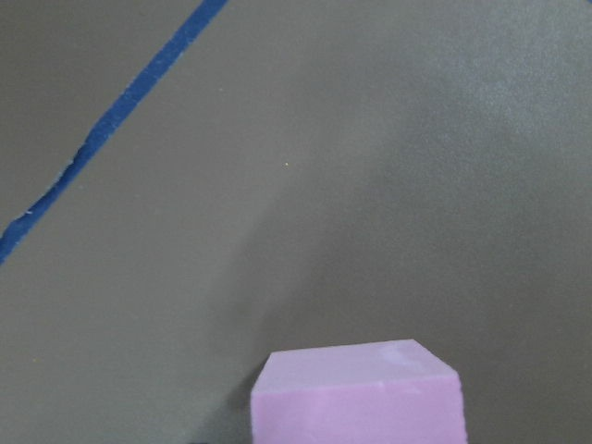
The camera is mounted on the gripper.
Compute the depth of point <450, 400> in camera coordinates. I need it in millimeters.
Roughly 119 millimeters.
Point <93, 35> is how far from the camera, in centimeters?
Maybe 20.7 centimeters.
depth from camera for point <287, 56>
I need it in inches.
8.0 inches, roughly.
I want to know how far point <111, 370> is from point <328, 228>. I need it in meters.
It comes to 0.116 meters.
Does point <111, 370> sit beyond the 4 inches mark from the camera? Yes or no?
yes
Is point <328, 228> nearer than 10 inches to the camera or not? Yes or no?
yes
